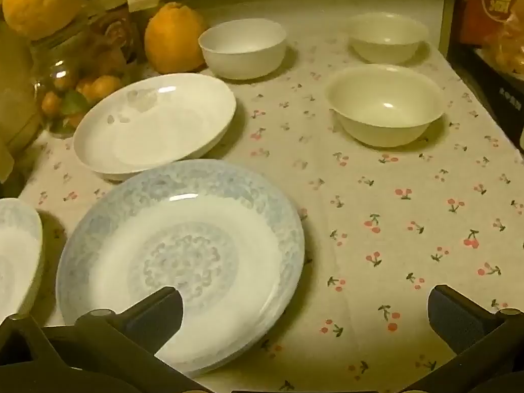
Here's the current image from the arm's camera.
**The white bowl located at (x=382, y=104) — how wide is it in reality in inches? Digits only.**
4.2

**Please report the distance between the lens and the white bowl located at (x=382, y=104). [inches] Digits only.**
14.9

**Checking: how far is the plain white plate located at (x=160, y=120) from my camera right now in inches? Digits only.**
15.3

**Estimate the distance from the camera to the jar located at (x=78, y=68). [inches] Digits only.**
14.8

